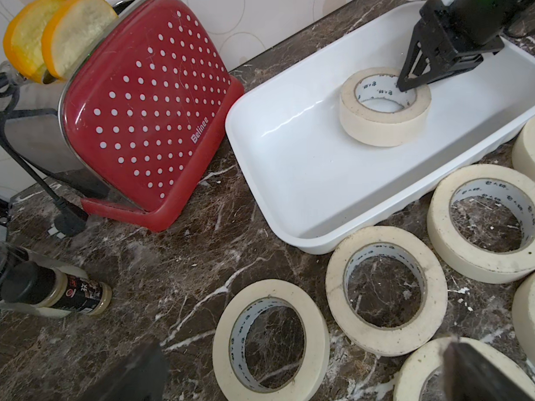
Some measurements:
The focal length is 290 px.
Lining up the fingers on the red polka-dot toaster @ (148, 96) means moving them 7.2 inches to the left and 1.0 inches up.
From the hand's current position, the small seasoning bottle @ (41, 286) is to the left.
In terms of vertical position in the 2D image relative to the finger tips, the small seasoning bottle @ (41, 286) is further up.
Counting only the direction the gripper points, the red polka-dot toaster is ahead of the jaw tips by 11.6 inches.
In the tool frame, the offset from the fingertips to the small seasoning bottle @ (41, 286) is 11.0 inches to the left, 5.4 inches down and 6.8 inches forward.
